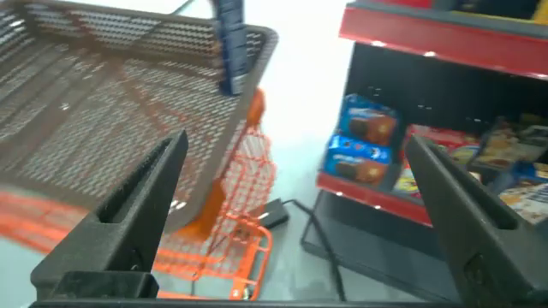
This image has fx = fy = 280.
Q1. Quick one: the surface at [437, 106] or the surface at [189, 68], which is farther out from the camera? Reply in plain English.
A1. Depth comparison of the surface at [189, 68] and the surface at [437, 106]: the farther is the surface at [437, 106].

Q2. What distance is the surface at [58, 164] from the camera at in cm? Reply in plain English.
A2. The picture puts the surface at [58, 164] at a depth of 38.4 cm.

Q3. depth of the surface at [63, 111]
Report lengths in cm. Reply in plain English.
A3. The camera is separated from the surface at [63, 111] by 44.5 cm.

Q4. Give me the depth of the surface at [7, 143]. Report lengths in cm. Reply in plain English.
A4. The estimated depth of the surface at [7, 143] from the camera is 40.6 cm.

